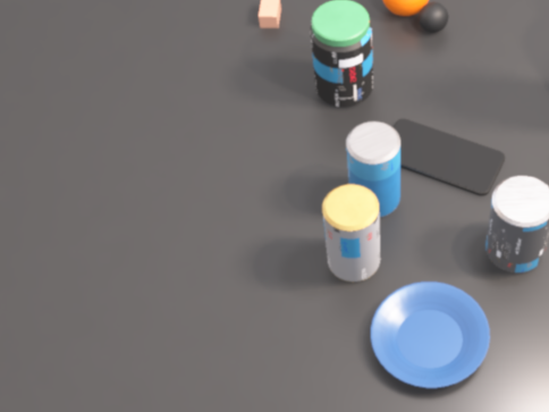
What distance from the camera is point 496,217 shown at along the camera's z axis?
1144mm

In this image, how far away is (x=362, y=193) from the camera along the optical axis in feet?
3.78

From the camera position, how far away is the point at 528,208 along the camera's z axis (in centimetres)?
113.1

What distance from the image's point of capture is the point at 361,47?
1300mm

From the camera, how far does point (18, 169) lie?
1383mm

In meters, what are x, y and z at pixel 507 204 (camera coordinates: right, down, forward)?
(0.272, -0.001, 1.137)

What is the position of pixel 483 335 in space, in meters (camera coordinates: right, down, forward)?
(0.246, 0.152, 1.146)

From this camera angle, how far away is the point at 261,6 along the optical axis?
1.49m

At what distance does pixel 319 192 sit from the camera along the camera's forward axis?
51.60 inches

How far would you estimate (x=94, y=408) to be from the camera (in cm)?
116.5

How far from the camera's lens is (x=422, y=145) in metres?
1.33

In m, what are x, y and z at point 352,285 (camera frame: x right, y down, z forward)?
(0.097, 0.099, 1.223)
